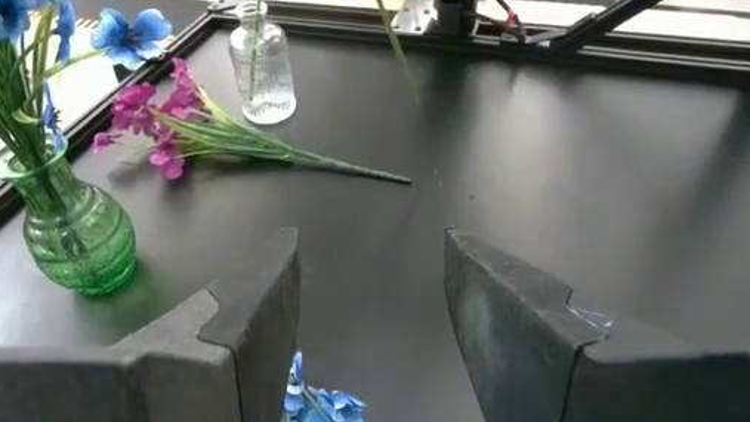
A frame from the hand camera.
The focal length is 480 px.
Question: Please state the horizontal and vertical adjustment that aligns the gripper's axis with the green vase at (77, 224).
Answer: 195 mm left / 105 mm down.

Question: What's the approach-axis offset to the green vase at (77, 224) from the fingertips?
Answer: 216 mm.

